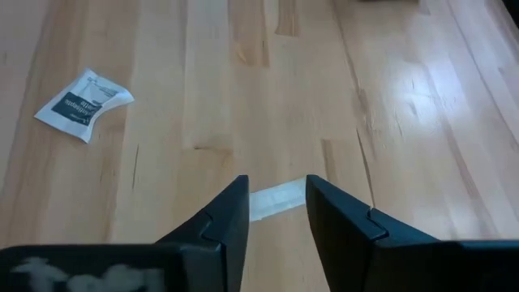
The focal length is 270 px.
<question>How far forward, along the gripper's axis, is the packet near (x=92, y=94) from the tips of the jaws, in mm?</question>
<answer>roughly 122 millimeters</answer>
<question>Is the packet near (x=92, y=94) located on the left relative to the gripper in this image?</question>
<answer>yes</answer>
